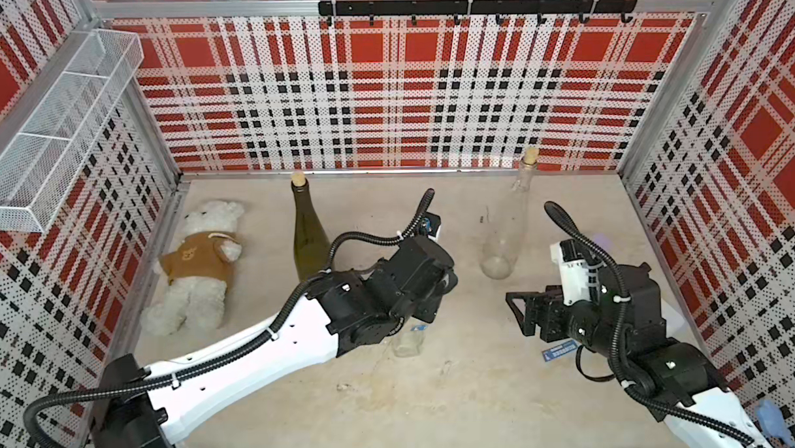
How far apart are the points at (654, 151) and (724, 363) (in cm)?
50.1
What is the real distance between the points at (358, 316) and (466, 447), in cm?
46.1
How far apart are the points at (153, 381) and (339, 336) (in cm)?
17.5
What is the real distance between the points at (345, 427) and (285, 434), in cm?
10.7
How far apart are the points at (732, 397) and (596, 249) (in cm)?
20.2
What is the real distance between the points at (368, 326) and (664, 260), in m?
0.91
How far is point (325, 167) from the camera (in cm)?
129.1
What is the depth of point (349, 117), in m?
1.16
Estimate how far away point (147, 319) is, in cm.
92.2
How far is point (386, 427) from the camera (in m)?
0.84
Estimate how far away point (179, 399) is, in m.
0.42
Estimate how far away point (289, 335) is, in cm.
48.1
